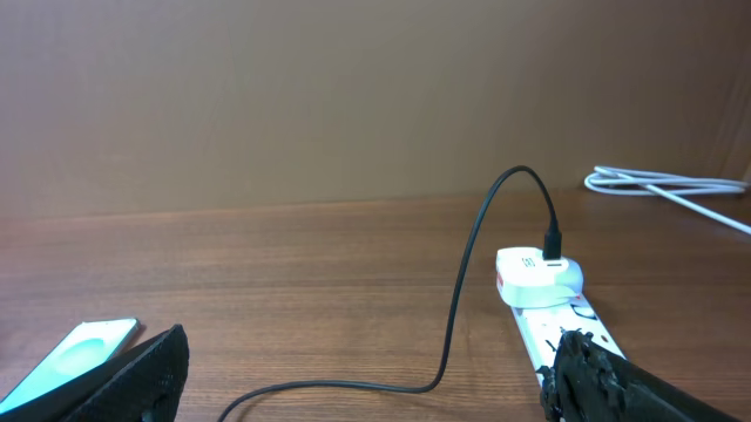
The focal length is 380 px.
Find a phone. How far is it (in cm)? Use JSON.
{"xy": [92, 344], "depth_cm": 35.4}
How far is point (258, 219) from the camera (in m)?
0.59
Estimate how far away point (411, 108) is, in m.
0.57
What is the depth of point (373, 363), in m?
0.32
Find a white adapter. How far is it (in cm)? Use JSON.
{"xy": [538, 283], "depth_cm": 32.1}
